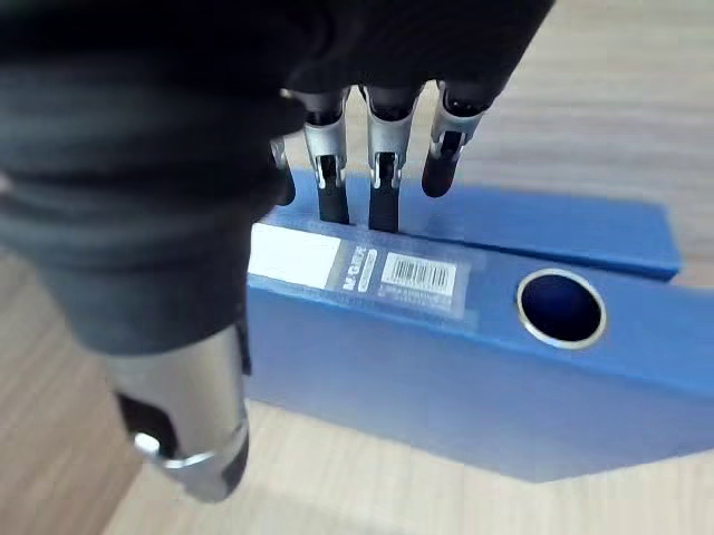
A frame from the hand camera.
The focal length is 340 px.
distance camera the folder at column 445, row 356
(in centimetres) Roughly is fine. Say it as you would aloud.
fifteen centimetres

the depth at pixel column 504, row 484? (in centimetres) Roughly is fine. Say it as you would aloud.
twenty-eight centimetres

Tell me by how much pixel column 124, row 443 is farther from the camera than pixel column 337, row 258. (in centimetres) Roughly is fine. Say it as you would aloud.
thirteen centimetres

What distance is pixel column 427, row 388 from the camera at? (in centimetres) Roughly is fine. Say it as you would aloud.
eighteen centimetres

